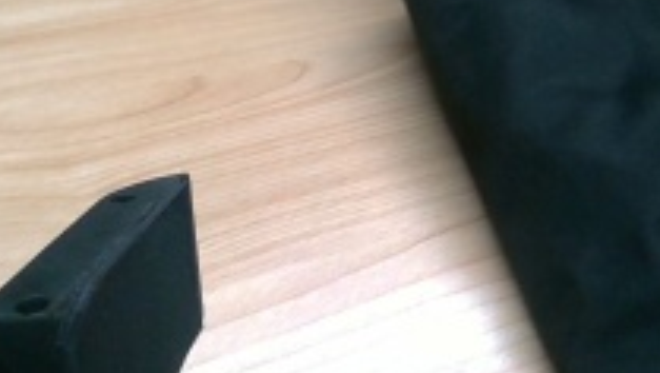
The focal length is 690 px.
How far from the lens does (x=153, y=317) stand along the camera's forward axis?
0.086 m

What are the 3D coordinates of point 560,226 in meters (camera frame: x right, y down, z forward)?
(0.067, 0.011, 0.194)

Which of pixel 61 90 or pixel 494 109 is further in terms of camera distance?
pixel 61 90

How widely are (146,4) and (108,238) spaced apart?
0.782ft

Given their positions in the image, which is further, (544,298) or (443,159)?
(443,159)

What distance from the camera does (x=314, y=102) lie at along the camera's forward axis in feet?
0.871

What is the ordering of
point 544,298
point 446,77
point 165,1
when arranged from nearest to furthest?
1. point 544,298
2. point 446,77
3. point 165,1

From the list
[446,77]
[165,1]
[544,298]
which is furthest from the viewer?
[165,1]

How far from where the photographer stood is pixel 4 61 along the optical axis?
0.877 ft

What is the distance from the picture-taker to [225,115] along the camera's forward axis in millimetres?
258

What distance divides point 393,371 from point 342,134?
95 mm

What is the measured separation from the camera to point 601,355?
180 mm

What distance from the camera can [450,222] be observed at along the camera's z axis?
23.1 cm

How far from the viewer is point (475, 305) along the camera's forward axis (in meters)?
0.211

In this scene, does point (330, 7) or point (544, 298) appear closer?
point (544, 298)

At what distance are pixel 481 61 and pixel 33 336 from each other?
18.1cm

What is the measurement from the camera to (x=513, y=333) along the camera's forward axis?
20.5 centimetres

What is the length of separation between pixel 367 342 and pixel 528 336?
5.0 cm

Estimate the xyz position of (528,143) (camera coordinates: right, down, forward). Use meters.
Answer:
(0.060, -0.013, 0.202)

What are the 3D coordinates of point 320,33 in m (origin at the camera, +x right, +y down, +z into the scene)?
(-0.004, -0.066, 0.295)

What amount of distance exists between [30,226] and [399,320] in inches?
4.63

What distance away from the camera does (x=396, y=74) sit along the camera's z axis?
28.1 centimetres

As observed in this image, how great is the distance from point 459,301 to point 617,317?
0.049 metres
